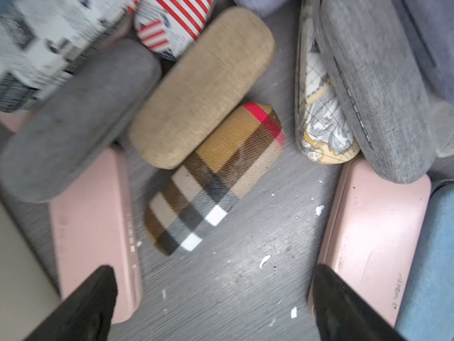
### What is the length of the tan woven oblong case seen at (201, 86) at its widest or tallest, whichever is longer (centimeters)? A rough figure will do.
about 15 cm

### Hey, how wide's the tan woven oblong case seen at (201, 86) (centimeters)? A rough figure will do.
about 6 cm

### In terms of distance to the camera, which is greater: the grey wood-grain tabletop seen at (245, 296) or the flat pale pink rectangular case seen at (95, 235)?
the grey wood-grain tabletop

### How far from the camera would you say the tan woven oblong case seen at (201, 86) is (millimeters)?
about 211 mm

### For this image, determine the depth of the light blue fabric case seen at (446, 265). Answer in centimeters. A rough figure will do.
about 23 cm

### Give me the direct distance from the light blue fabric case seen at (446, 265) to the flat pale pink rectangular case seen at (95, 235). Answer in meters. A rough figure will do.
about 0.32 m

